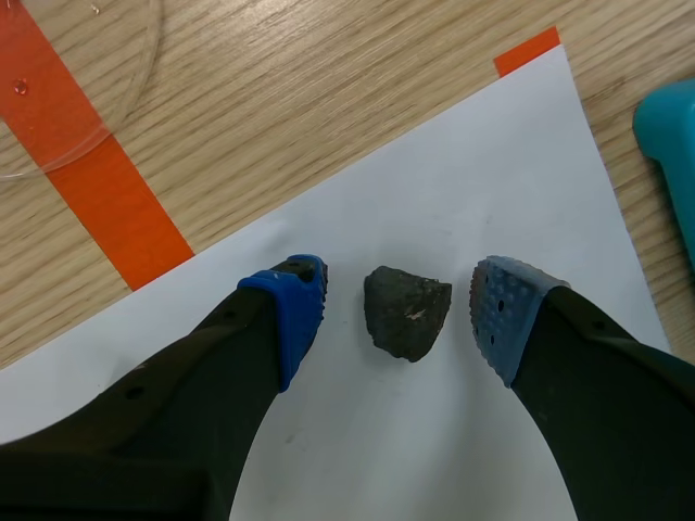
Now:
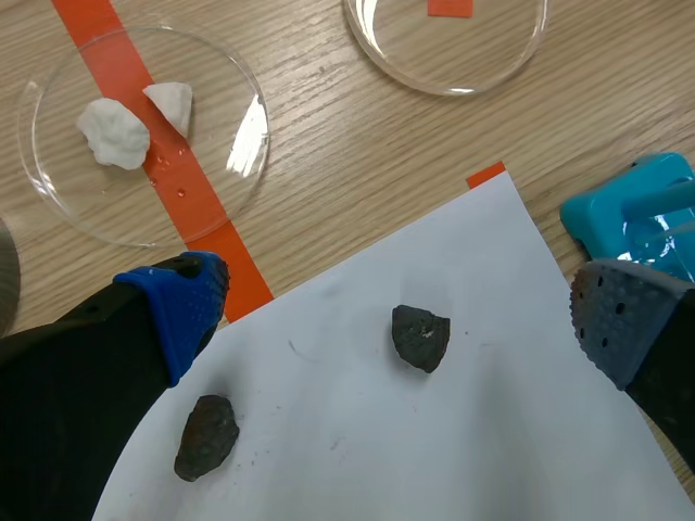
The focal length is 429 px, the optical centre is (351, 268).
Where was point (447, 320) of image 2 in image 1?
[448, 287]
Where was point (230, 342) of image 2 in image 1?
[135, 318]
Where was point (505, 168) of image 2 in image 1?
[559, 40]
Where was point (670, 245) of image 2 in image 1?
out of view
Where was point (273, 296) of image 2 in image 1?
[192, 252]
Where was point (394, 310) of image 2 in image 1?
[368, 280]
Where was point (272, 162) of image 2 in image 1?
[170, 29]
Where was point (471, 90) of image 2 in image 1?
out of view
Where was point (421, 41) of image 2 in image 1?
out of view
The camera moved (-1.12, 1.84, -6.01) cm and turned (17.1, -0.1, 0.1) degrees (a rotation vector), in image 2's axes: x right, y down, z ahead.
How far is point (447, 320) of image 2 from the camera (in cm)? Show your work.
In image 1: (448, 287)
Lens distortion: small
Corrected for the turn = (448, 287) rotated by (-17.1, 0.1, -0.1) degrees = (455, 421)
Shift in y = 421 - 320 = 101 px
Pixels from centre = 421 - 268 = 153 px
Depth = (focal length × move down - pixels from centre × move ahead) / shift = (429 × 1.84 - 153 × (-6.01)) / 101 = (789.36 - (-919.53)) / 101 = 1708.89 / 101 = 16.9 cm
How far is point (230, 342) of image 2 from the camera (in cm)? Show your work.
In image 1: (135, 318)
Lens distortion: small
Corrected for the turn = (135, 318) rotated by (-17.1, 0.1, -0.1) degrees = (118, 457)
Shift in y = 457 - 342 = 115 px
Pixels from centre = 457 - 268 = 189 px
Depth = (focal length × move down - pixels from centre × move ahead) / shift = (429 × 1.84 - 189 × (-6.01)) / 115 = (789.36 - (-1135.89)) / 115 = 1925.25 / 115 = 16.7 cm
